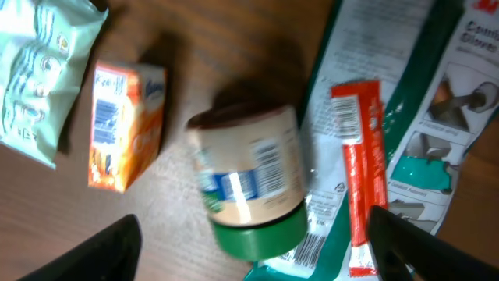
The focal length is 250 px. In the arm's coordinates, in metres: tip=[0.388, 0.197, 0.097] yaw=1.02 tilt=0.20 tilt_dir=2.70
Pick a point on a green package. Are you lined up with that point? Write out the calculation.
Green package: pixel (51, 58)
Where the gripper would land: (248, 188)
Offset right in the picture ≈ -0.124 m
Offset up in the picture ≈ 0.068 m
Picture right, in the arm's axes = (cos(yaw), sin(yaw)) = (cos(1.02), sin(1.02)) = (0.523, 0.852)
Picture up, in the arm's axes = (-sin(yaw), cos(yaw)) = (-0.852, 0.523)
Move = offset right × picture right + offset up × picture up = -0.124 × (0.523, 0.852) + 0.068 × (-0.852, 0.523) = (-0.123, -0.070) m
New position = tip + move = (0.388, 0.197) + (-0.123, -0.070) = (0.265, 0.127) m
Distance to move = √((-0.123)² + (-0.070)²) = 0.142 m
Lined up (within 0.02 m)? 0.142 ≥ 0.02, so no
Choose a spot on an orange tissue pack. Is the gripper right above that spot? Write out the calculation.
Orange tissue pack: pixel (129, 84)
Where the gripper would land: (248, 188)
Offset right in the picture ≈ -0.063 m
Offset up in the picture ≈ 0.053 m
Picture right, in the arm's axes = (cos(yaw), sin(yaw)) = (cos(1.02), sin(1.02)) = (0.523, 0.852)
Picture up, in the arm's axes = (-sin(yaw), cos(yaw)) = (-0.852, 0.523)
Move = offset right × picture right + offset up × picture up = -0.063 × (0.523, 0.852) + 0.053 × (-0.852, 0.523) = (-0.078, -0.026) m
New position = tip + move = (0.388, 0.197) + (-0.078, -0.026) = (0.310, 0.171) m
Distance to move = √((-0.078)² + (-0.026)²) = 0.082 m
Lined up (within 0.02 m)? 0.082 ≥ 0.02, so no
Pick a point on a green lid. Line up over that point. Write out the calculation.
Green lid: pixel (259, 243)
Where the gripper would land: (248, 188)
Offset right in the picture ≈ 0.006 m
Offset up in the picture ≈ -0.033 m
Picture right, in the arm's axes = (cos(yaw), sin(yaw)) = (cos(1.02), sin(1.02)) = (0.523, 0.852)
Picture up, in the arm's axes = (-sin(yaw), cos(yaw)) = (-0.852, 0.523)
Move = offset right × picture right + offset up × picture up = 0.006 × (0.523, 0.852) + (-0.033) × (-0.852, 0.523) = (0.031, -0.012) m
New position = tip + move = (0.388, 0.197) + (0.031, -0.012) = (0.419, 0.185) m
Distance to move = √(0.031² + (-0.012)²) = 0.033 m
Already lined up (within 0.02 m)? 0.033 ≥ 0.02, so no
